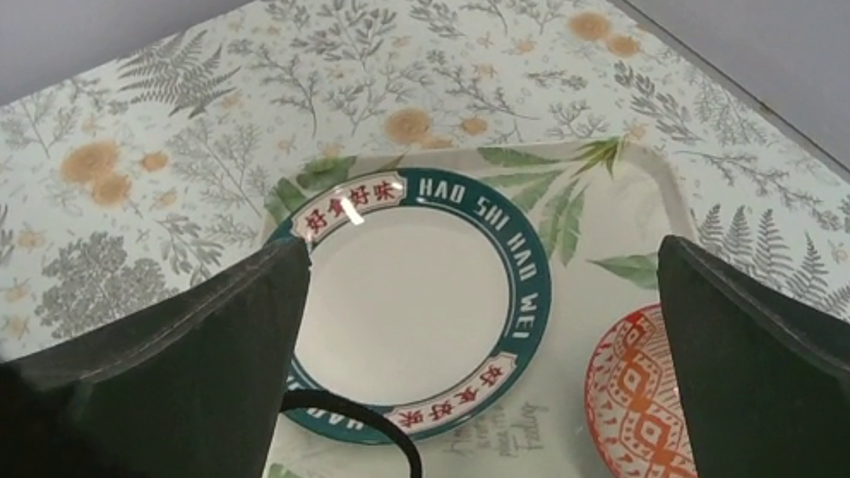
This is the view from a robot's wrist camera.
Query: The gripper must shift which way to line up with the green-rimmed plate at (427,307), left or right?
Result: left
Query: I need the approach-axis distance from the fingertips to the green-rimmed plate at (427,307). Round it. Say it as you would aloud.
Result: thirteen centimetres
